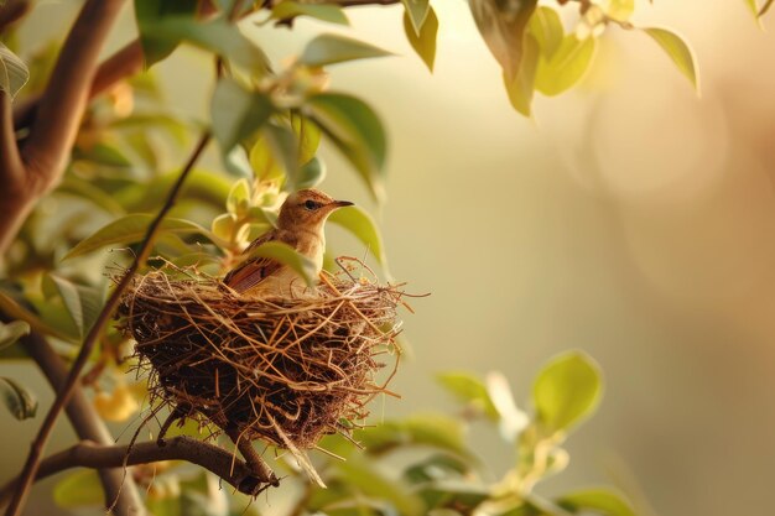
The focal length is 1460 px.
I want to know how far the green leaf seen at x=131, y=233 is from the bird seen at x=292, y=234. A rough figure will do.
10 cm.
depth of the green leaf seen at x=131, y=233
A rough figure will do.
56 cm.
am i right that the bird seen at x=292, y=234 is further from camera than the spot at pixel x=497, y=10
Yes.
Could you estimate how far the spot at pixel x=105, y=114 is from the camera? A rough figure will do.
79 cm.
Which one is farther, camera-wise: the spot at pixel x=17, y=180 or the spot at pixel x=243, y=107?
The spot at pixel x=17, y=180.
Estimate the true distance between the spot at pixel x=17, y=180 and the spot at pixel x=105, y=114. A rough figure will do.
23 cm.
